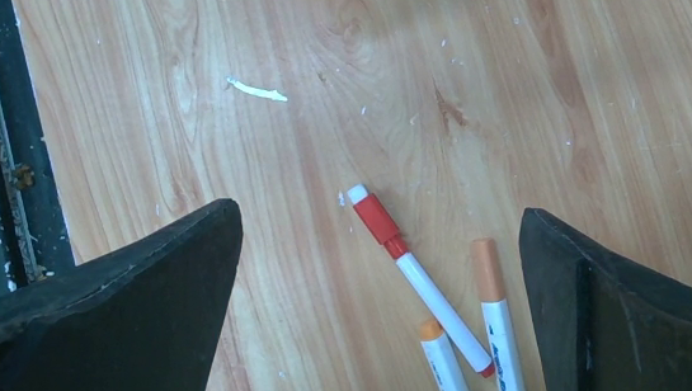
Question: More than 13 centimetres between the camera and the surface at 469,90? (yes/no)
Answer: Yes.

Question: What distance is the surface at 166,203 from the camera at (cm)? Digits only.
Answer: 29

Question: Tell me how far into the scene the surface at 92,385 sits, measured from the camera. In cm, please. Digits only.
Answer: 9

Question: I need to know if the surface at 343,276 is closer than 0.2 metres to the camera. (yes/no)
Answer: No.

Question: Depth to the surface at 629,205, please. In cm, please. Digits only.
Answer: 27

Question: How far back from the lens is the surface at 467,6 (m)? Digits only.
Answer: 0.27

